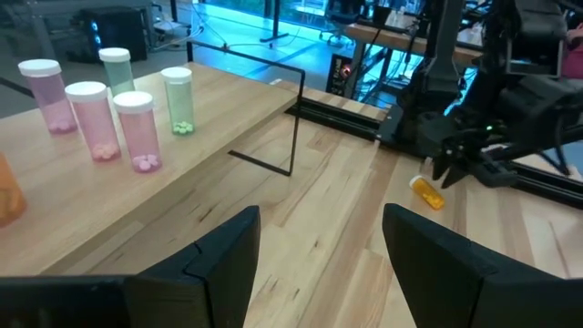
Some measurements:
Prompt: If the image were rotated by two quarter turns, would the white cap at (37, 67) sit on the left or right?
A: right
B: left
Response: A

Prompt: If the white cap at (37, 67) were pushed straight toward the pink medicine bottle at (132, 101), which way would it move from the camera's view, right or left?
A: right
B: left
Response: A

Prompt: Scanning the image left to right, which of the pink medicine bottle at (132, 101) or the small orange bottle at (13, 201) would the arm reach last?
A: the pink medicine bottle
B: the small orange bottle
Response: A

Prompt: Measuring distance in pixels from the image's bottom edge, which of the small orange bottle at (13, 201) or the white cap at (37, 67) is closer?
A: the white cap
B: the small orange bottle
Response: B

